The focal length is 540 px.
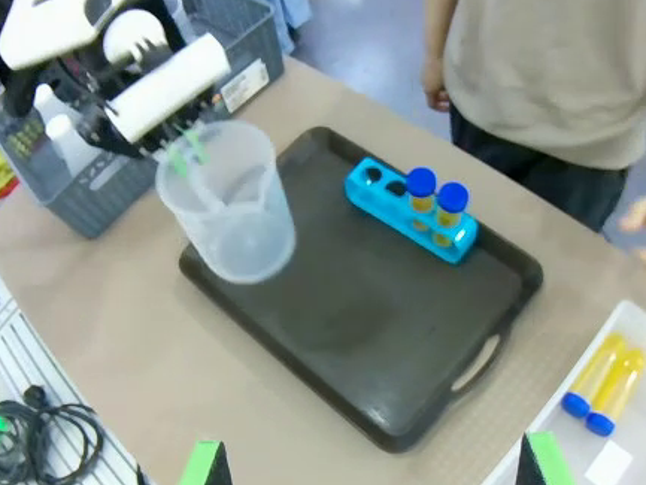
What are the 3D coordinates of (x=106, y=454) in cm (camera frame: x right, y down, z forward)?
(-34.9, 32.5, 76.5)

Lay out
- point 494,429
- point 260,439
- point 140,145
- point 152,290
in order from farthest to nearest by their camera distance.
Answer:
point 152,290
point 260,439
point 494,429
point 140,145

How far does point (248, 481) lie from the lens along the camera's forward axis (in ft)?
1.897

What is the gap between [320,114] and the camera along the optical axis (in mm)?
818

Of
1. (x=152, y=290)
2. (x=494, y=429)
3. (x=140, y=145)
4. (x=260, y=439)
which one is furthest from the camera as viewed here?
(x=152, y=290)

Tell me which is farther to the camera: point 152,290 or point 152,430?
point 152,290

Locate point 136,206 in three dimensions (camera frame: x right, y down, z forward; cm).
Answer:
(-28.8, -5.9, 80.5)

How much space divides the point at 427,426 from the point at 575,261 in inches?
11.08

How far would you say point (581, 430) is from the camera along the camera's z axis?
529 millimetres

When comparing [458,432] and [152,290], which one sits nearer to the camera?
[458,432]

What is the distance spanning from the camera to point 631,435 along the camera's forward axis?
0.513 metres

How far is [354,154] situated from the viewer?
0.745m

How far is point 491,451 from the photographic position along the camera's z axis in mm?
542

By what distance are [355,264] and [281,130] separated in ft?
0.871

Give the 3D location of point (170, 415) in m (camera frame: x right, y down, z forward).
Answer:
(-0.193, 0.212, 0.635)

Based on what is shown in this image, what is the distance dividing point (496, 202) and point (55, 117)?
641mm

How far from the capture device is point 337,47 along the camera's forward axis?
2230 mm

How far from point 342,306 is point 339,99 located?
348mm

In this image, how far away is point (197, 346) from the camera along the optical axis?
0.671 meters

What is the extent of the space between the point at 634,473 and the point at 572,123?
44.6cm

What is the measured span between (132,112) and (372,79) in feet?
6.269

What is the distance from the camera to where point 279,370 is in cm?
63.6

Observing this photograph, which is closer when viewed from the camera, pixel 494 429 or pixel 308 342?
pixel 494 429
